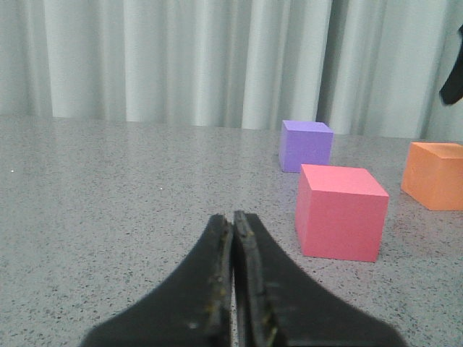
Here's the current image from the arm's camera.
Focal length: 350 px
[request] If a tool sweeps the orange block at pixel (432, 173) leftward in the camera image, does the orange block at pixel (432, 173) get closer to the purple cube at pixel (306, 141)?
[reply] Yes
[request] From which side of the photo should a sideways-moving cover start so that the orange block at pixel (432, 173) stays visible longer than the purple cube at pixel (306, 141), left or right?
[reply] Left
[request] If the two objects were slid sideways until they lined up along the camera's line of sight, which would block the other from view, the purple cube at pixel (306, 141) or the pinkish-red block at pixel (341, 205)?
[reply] The pinkish-red block
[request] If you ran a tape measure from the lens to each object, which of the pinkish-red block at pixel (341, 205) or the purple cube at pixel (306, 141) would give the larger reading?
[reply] The purple cube
